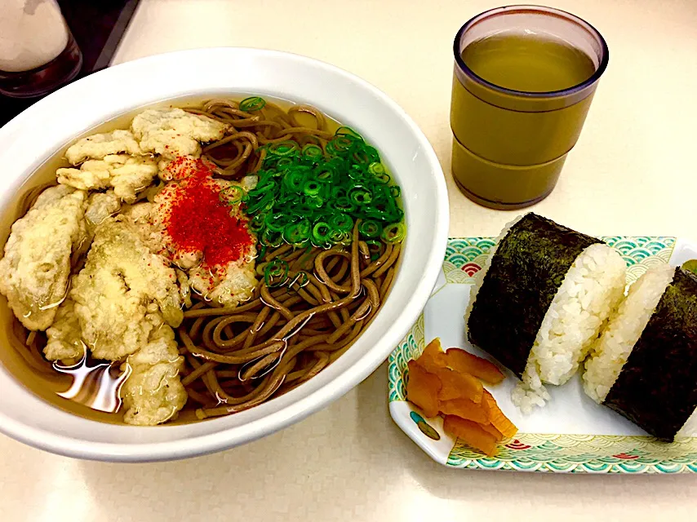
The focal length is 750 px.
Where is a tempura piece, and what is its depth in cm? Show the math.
Location: (122, 290)
Edge pixels: (117, 359), (127, 217)
Span in the image = √((127 - 117)² + (359 - 217)²) = 142 px
True span ≈ 5.8 cm
Depth = focal length · true span / span in the image = 750 · 5.8 / 142 = 30.6 cm
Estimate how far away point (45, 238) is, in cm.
31.8
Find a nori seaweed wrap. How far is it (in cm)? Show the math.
Location: (543, 301)
Edge pixels: (513, 400), (570, 229)
Span in the image = √((570 - 513)² + (400 - 229)²) = 180 px
True span ≈ 7.6 cm
Depth = focal length · true span / span in the image = 750 · 7.6 / 180 = 31.7 cm
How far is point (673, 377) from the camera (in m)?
0.291
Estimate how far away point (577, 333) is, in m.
0.309
